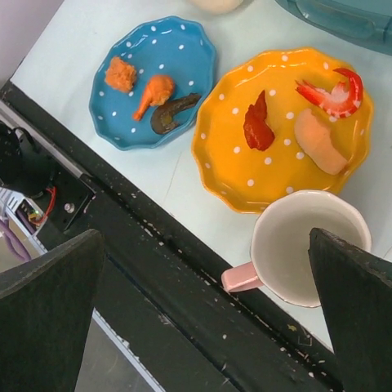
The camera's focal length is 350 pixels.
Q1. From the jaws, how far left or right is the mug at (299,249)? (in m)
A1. 0.076 meters right.

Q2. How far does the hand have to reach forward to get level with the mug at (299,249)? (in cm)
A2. 6.7 centimeters.

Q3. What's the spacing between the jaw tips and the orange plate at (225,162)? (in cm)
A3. 26.4 centimeters.

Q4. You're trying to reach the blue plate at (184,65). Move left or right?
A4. Left.

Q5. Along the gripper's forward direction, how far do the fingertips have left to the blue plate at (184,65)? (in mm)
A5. 350 millimeters.

